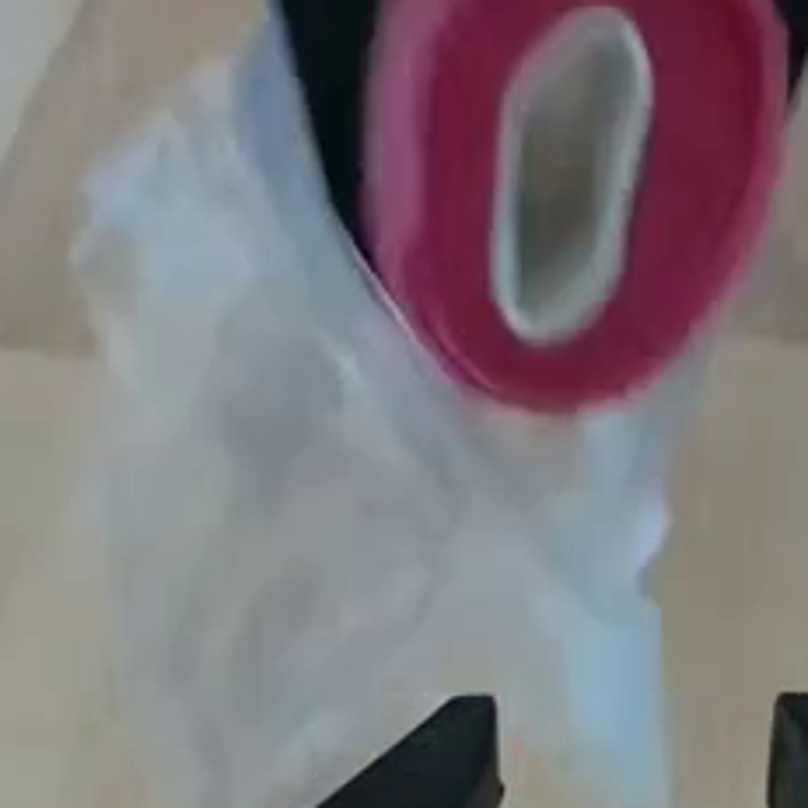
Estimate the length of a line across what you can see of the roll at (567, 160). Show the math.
Real span ≈ 3.6 cm
Edge pixels: (365, 160), (778, 160)
Apparent span = 778 - 365 = 413 px
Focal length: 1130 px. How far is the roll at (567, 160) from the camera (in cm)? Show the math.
Distance from the camera = focal length * real span / apparent span = 1130 * 3.6 / 413 = 9.8 cm
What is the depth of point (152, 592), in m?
0.231
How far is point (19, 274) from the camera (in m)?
0.269
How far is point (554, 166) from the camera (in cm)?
10.0
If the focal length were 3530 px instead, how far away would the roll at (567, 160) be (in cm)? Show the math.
Distance from the camera = focal length * real span / apparent span = 3530 * 3.6 / 413 = 30.8 cm
